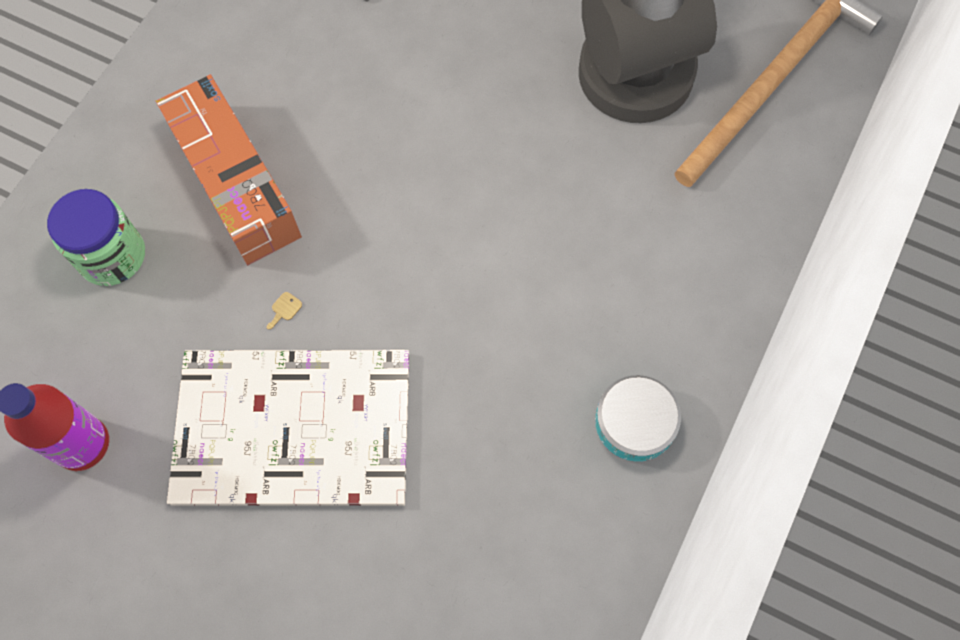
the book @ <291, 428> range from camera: 1043 mm
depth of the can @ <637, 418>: 1020 mm
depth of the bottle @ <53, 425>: 936 mm
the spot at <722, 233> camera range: 1133 mm
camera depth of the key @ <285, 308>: 1102 mm
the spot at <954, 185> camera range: 2010 mm
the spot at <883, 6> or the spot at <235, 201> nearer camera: the spot at <235, 201>
